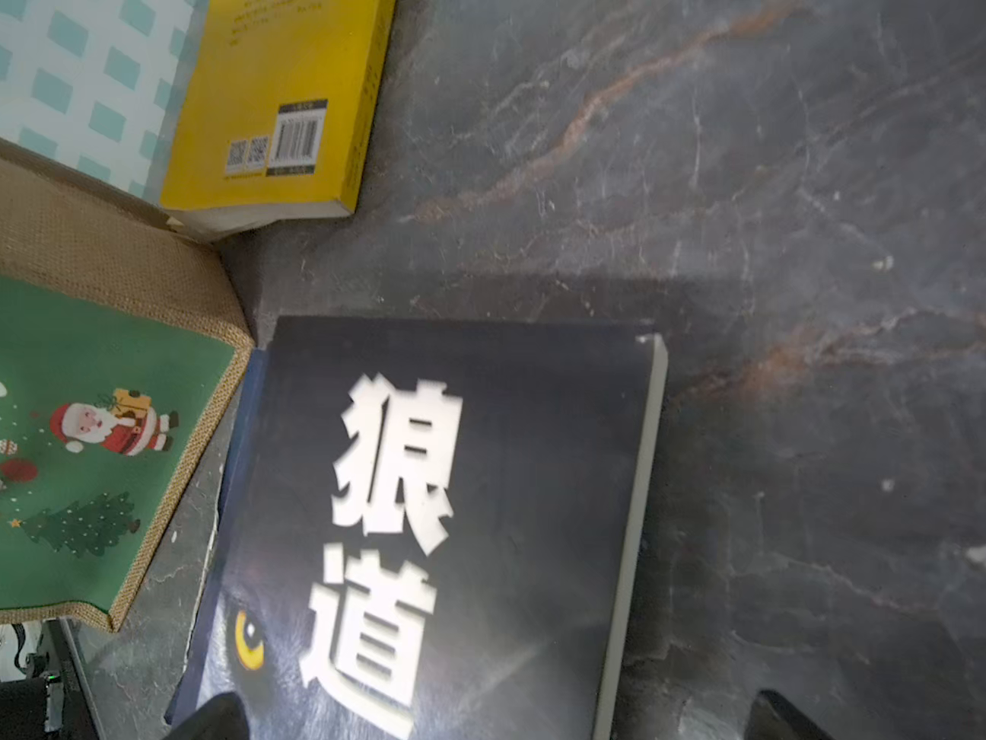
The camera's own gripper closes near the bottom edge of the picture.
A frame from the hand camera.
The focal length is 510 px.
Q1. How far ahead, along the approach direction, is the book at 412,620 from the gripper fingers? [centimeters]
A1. 4.5 cm along the approach axis.

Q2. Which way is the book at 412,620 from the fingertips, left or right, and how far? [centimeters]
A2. Around 2.5 cm left.

